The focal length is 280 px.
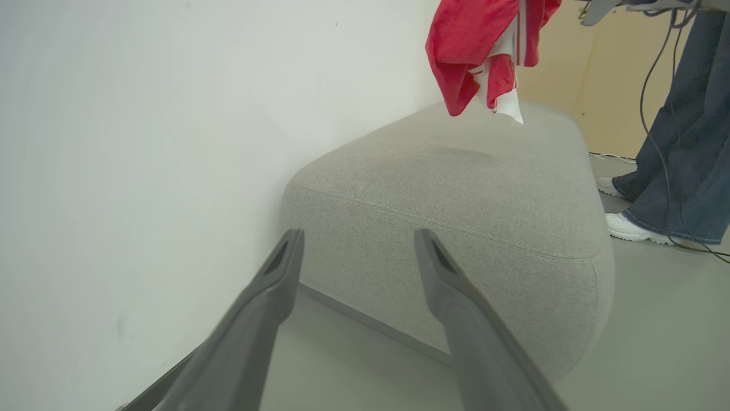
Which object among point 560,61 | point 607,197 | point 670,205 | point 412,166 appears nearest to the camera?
point 412,166

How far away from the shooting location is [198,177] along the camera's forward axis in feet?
1.452

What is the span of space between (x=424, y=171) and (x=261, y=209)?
1.103 feet

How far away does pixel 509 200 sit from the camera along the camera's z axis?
0.393 m

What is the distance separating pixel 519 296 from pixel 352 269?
9.70 inches

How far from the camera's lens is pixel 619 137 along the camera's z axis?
5.584 feet

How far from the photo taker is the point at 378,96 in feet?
2.758

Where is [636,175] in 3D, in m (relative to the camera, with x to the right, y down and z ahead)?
(1.072, -0.084, 1.052)

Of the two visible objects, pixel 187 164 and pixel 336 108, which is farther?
pixel 336 108

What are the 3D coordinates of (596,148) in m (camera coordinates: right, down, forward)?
(1.523, -0.316, 1.773)

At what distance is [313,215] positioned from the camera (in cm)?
48.9

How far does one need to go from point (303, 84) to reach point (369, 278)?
409mm

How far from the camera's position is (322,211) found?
0.478 metres

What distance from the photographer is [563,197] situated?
1.306 ft

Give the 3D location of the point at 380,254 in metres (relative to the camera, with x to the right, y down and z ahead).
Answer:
(0.025, 0.089, 0.429)

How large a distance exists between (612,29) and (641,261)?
1.519 meters

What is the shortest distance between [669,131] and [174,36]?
1.352m

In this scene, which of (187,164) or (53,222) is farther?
(187,164)

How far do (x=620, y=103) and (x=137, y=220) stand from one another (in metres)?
2.369

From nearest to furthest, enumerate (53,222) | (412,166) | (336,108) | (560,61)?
(53,222)
(412,166)
(336,108)
(560,61)

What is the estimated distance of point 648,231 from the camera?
877 mm

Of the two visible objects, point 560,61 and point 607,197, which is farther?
point 560,61

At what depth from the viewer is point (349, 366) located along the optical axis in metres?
0.535
